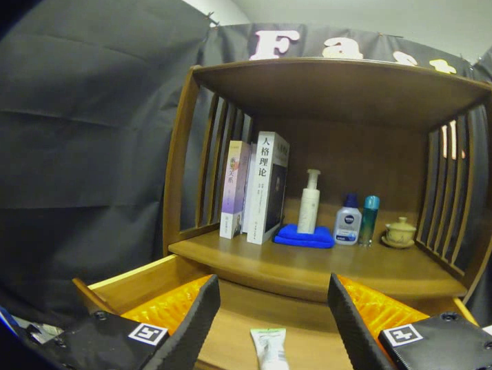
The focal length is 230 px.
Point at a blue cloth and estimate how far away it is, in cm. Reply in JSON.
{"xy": [319, 239], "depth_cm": 47.8}
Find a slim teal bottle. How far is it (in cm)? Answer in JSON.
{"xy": [371, 203], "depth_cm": 50.3}
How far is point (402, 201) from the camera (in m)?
0.569
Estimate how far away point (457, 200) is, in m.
0.351
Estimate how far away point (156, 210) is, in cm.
84.9
